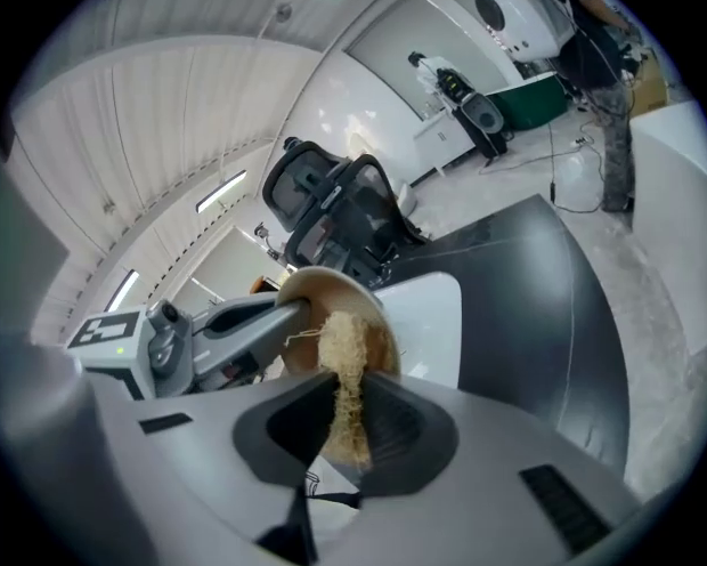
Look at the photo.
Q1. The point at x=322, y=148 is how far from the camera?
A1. 53.9 centimetres

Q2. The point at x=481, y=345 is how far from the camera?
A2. 18.4 centimetres

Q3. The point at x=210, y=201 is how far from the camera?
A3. 210.7 centimetres

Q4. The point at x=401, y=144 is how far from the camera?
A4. 241.0 centimetres

